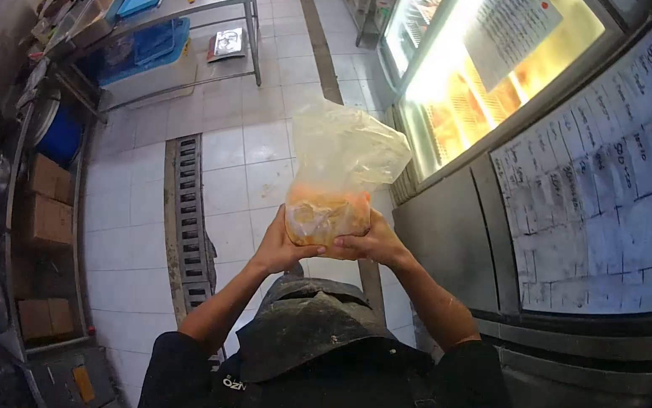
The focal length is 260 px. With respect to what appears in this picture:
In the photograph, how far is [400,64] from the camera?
1.412 m

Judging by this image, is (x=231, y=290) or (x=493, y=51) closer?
(x=231, y=290)

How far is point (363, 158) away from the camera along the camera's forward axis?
37.5 centimetres

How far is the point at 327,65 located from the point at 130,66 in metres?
1.455

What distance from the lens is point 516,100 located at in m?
0.679

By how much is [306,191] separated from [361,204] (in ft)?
0.315

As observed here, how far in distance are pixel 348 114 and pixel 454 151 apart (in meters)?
0.856

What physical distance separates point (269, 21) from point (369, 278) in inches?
86.95

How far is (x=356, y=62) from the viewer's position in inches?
70.23

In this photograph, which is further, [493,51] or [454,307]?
[493,51]

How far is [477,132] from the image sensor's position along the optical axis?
3.083 ft

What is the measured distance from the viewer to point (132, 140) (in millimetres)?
1405

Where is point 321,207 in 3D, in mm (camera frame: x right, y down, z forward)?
(-6, 5, 394)

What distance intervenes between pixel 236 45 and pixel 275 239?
72.39 inches

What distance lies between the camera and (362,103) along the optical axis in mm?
1706

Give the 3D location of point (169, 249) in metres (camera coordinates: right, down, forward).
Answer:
(-0.963, 0.291, 1.369)

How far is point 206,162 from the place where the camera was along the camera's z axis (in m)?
1.490

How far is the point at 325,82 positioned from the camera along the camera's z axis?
1.752 metres

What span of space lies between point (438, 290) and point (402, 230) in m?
0.977

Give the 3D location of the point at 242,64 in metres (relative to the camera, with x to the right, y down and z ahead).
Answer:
(-0.642, -1.062, 1.698)
